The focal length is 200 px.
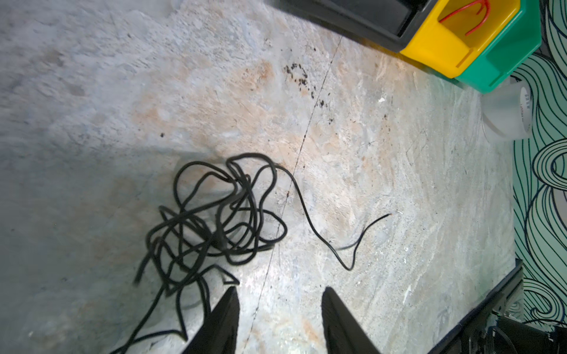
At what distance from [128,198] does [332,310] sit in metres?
0.104

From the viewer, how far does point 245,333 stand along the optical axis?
12.8 cm

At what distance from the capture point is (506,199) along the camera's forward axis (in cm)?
44.5

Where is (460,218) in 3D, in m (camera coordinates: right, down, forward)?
(0.282, 0.053, 0.310)

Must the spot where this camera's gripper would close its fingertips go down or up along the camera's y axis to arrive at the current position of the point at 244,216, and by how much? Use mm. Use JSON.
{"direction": "up", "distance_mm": 30}

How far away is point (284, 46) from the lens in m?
0.146

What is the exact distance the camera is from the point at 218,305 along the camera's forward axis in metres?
0.078

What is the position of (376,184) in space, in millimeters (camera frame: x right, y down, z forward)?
(98, 2, 201)

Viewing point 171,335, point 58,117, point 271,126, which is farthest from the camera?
point 271,126

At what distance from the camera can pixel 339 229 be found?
6.80 inches

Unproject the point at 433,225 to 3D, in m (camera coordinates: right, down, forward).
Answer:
(0.205, 0.054, 0.265)

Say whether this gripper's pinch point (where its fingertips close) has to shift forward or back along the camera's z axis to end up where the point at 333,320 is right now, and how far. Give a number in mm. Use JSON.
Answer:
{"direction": "back", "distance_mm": 18}

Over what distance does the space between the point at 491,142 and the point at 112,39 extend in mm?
574

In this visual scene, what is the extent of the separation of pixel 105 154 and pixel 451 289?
42.1 centimetres

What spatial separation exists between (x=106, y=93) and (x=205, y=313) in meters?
0.118

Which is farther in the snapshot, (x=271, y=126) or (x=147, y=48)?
(x=271, y=126)

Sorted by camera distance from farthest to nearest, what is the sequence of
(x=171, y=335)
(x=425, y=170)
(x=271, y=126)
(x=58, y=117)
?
(x=425, y=170) → (x=271, y=126) → (x=171, y=335) → (x=58, y=117)

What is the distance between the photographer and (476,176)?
1.148 ft

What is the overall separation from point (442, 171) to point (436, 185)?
27 millimetres

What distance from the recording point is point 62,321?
0.085 metres

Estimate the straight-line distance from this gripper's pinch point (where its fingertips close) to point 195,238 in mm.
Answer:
54

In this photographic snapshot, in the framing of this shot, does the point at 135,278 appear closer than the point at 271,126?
Yes

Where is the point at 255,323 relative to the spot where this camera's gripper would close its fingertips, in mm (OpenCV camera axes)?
(-15, 36, 37)

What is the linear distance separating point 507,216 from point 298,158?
59.4cm

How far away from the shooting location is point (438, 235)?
10.70 inches

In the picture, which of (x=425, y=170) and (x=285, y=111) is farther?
(x=425, y=170)

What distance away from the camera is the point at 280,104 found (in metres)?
0.144
